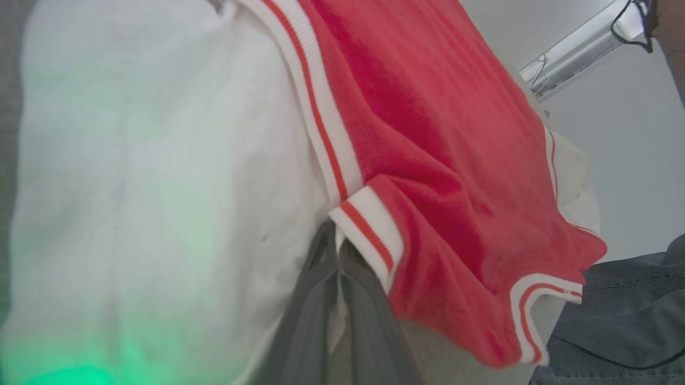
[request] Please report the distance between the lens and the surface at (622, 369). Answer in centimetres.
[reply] ~41.5 centimetres
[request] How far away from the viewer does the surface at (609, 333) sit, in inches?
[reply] ~17.7 inches
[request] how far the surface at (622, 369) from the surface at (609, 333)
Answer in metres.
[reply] ~0.059 metres
